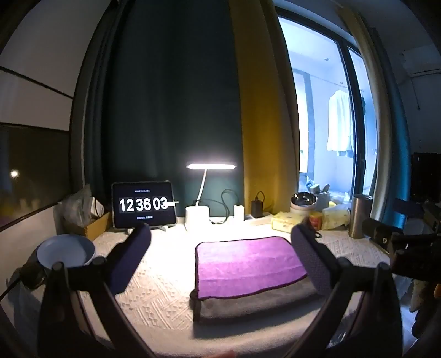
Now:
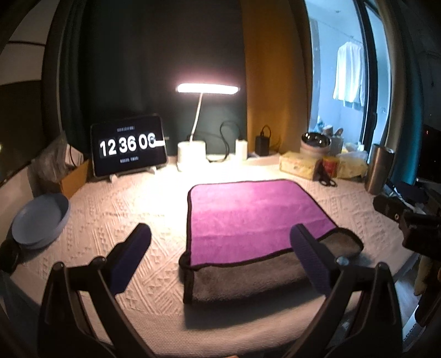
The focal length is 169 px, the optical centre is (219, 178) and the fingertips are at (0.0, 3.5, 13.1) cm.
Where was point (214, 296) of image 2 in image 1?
[215, 315]
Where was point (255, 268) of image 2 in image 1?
[246, 300]
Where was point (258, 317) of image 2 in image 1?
[246, 331]
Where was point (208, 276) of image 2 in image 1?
[211, 304]
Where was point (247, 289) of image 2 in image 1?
[239, 312]
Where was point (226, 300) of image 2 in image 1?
[223, 318]
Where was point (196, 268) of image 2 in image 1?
[202, 299]
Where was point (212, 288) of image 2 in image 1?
[214, 311]
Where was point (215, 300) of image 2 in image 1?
[216, 317]
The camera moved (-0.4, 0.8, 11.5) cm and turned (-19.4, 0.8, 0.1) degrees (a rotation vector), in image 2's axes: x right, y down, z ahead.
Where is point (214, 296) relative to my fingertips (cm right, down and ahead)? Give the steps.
Match in image 1: (215, 315)
Lens distortion: too large to triangulate
Depth: about 16.1 cm
Right of the camera: about -0.5 cm
Down from the camera: about 13.6 cm
Offset = (right, down, depth) - fingertips = (-0.5, 13.6, 16.1) - (0.0, 3.5, 13.1) = (-0.5, 10.1, 3.0) cm
Between the fingers? no
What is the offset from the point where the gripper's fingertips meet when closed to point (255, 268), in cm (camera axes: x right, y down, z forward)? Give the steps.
Match in image 1: (246, 300)
Lens distortion: too large to triangulate
Depth: about 20.9 cm
Right of the camera: about 5.1 cm
Down from the camera: about 12.6 cm
Offset = (right, down, depth) - fingertips = (5.1, 12.6, 20.9) - (0.0, 3.5, 13.1) = (5.1, 9.1, 7.8) cm
Between the fingers? no
